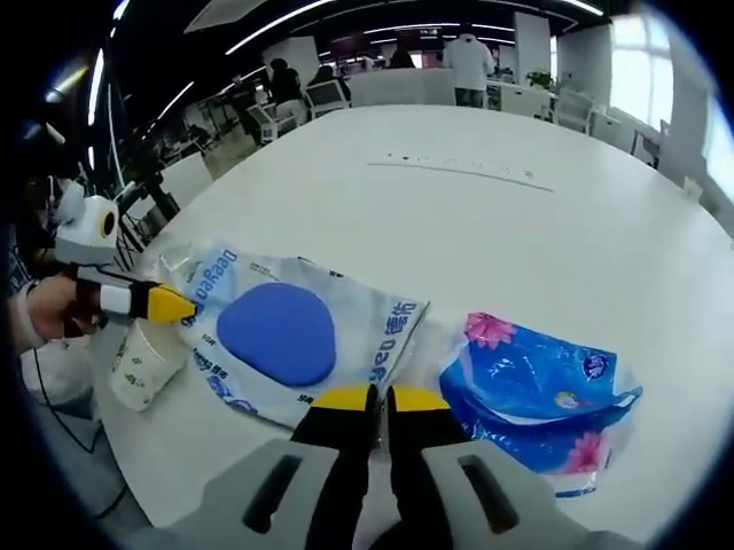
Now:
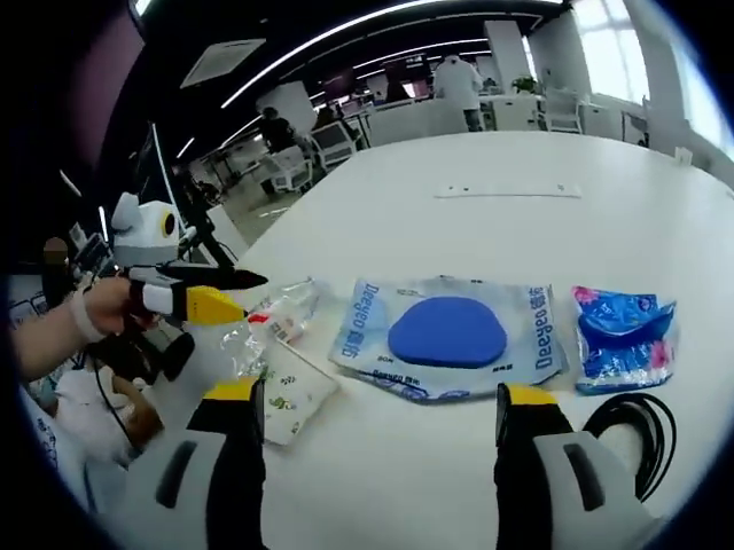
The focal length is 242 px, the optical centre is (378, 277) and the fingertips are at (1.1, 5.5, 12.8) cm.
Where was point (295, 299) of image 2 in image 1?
[170, 264]
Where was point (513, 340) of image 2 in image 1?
[342, 369]
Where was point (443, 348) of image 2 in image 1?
[262, 349]
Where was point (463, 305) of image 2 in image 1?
[305, 301]
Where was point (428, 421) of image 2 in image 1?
[216, 420]
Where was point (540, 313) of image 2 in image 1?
[387, 344]
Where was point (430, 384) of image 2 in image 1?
[235, 383]
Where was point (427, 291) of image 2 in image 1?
[282, 273]
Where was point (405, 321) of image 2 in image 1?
[241, 302]
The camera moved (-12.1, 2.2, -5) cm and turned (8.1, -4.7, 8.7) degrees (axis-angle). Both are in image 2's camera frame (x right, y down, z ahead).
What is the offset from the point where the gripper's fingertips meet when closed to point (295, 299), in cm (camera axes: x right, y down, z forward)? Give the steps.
Match in image 1: (170, 264)
Lens distortion: too large to triangulate
Depth by eye: about 26.6 cm
Right of the camera: about -9.5 cm
Down from the camera: about 2.5 cm
Offset = (right, down, depth) - fingertips = (-9.5, 2.5, 26.6) - (1.1, 5.5, 12.8) = (-10.6, -3.0, 13.8) cm
If I closed now, would that point be between the fingertips? no
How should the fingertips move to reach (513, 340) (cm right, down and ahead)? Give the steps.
Match in image 1: (342, 369)
Lens distortion: too large to triangulate
Depth by eye: about 18.1 cm
Right of the camera: about 11.7 cm
Down from the camera: about 5.4 cm
Offset = (right, down, depth) - fingertips = (11.7, 5.4, 18.1) - (1.1, 5.5, 12.8) = (10.6, -0.1, 5.3) cm
If I closed now, would that point be between the fingertips? no
